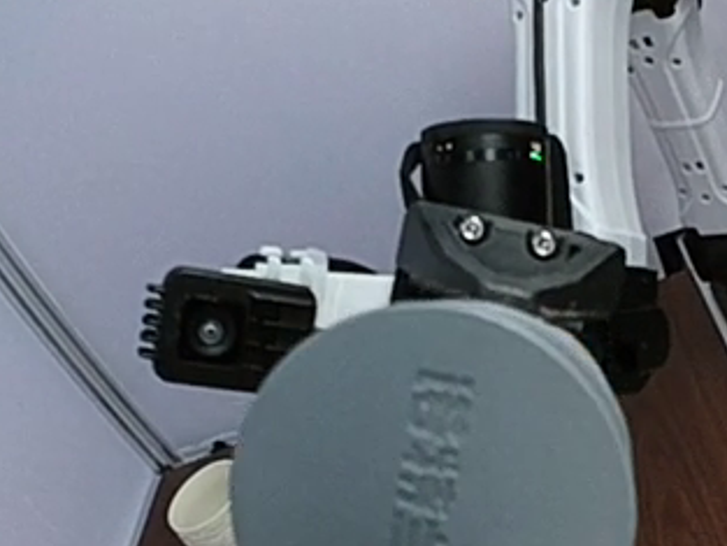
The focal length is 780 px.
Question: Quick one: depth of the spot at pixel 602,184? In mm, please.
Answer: roughly 361 millimetres

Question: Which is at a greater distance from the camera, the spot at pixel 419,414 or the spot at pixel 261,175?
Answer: the spot at pixel 261,175

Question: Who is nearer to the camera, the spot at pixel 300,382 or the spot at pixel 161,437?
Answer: the spot at pixel 300,382

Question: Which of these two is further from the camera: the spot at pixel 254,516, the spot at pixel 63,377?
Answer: the spot at pixel 63,377

